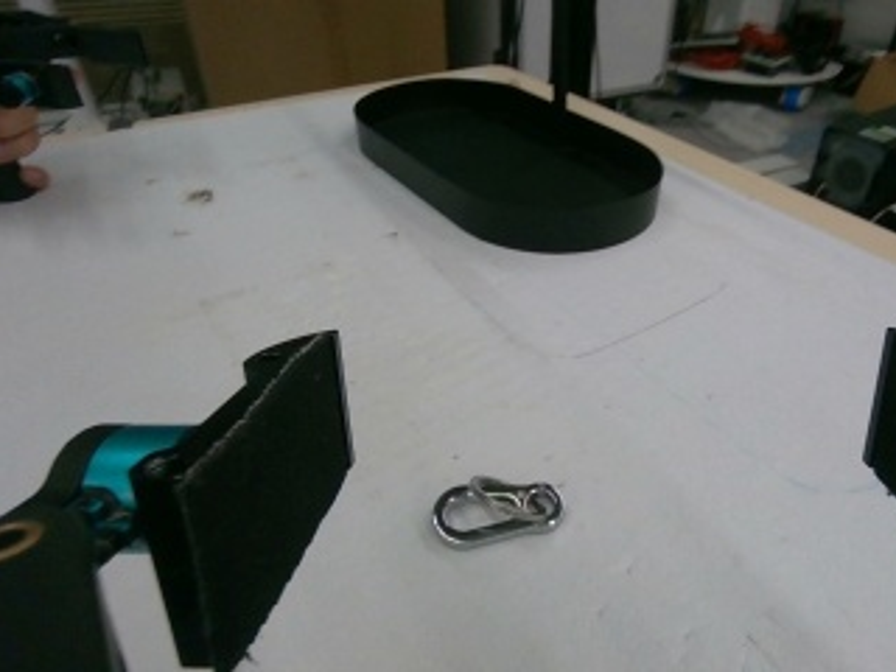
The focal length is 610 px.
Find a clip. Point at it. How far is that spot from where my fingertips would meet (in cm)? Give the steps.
Where the fingertips would meet: at (590, 370), depth ≈ 11.2 cm
Clip: at (497, 511), depth ≈ 22.9 cm
Ahead = object depth - fingertip depth = 22.9 - 11.2 = 11.7 cm
Right of the fingertips ≈ -2.6 cm
Down from the fingertips ≈ 6.0 cm
Distance = √(ahead² + right² + down²) = √(11.7² + (-2.6)² + 6.0²) = 13.4 cm
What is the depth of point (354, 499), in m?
0.232
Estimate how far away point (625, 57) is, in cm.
220.3
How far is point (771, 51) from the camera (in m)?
2.745
